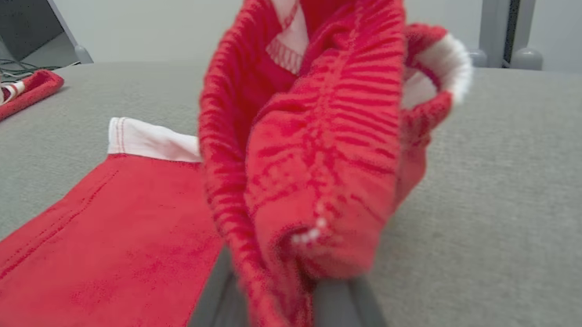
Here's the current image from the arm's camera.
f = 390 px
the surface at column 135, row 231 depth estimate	213mm
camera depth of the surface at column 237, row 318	65mm
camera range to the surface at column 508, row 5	515mm
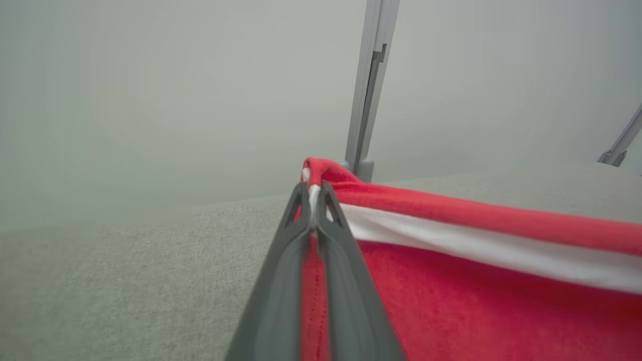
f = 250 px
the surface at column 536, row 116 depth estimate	677mm
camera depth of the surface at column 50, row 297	174mm
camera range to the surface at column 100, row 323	161mm
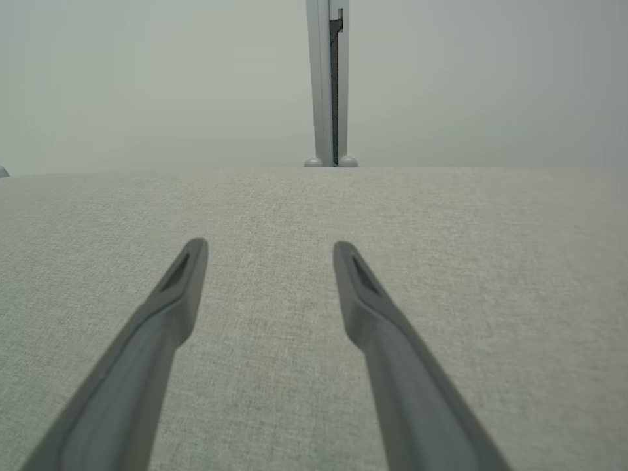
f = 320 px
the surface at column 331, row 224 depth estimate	276mm
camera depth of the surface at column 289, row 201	315mm
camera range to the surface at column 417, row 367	70mm
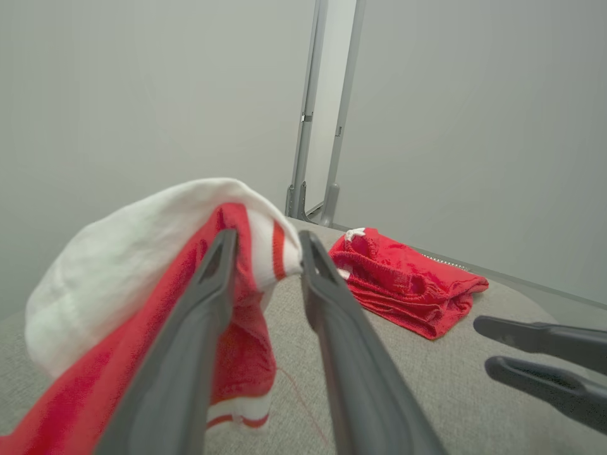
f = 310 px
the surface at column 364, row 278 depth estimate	342mm
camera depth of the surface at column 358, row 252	362mm
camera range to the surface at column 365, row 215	1049mm
